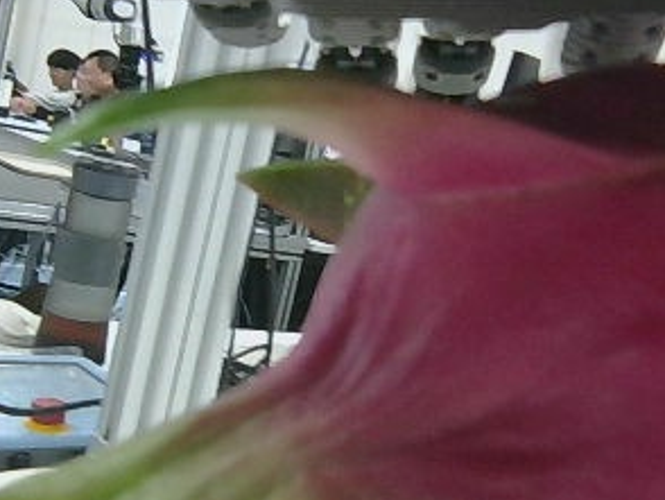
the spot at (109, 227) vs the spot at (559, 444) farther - the spot at (109, 227)
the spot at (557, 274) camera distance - 0.107 meters
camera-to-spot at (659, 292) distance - 0.105 meters
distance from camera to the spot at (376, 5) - 0.094 meters
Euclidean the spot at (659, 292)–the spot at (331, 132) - 0.039 meters
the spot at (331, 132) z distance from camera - 0.116 meters
